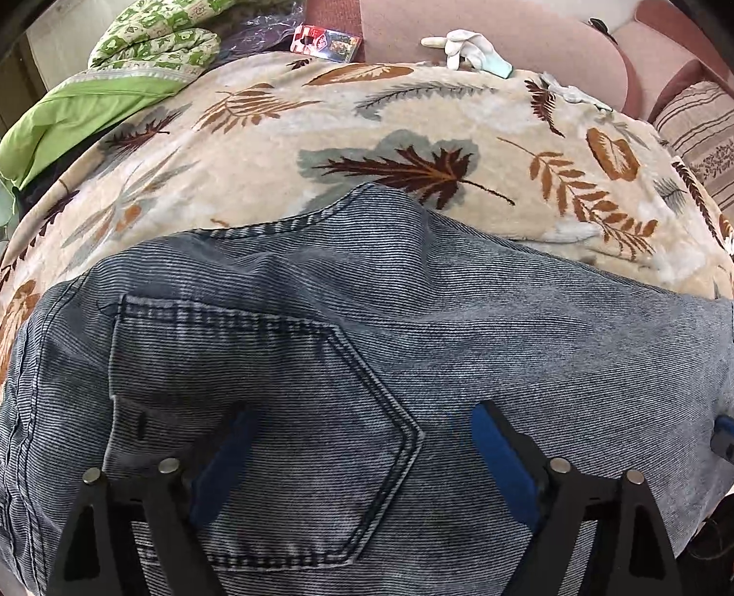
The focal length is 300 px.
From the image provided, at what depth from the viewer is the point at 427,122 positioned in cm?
25.2

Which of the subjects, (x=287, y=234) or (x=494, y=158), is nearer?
(x=287, y=234)

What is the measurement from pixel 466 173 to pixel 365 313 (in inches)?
6.22

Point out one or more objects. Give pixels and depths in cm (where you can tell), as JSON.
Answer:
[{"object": "striped cushion", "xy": [708, 143]}, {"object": "green patterned quilt", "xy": [158, 31]}, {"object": "small red box", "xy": [326, 41]}, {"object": "back pocket", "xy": [246, 392], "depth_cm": 9.7}, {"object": "leaf-print blanket", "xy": [276, 129], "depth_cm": 24.3}]

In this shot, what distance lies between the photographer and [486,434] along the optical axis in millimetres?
88

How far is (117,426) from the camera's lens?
0.228 feet

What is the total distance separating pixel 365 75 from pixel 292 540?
48.0 cm

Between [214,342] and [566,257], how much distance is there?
0.655ft

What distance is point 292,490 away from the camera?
0.288 ft

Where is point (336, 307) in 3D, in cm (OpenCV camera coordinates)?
(-1.2, 0.3, 11.4)

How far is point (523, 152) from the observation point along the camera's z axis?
9.25 inches

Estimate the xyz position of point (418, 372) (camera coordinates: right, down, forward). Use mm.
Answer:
(20, 29, 113)

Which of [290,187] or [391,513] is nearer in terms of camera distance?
[391,513]

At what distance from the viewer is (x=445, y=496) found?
90mm

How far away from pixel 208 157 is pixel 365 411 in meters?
0.25

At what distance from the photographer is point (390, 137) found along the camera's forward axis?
233 mm

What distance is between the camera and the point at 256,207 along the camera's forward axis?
0.18 meters

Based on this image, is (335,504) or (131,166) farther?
(131,166)
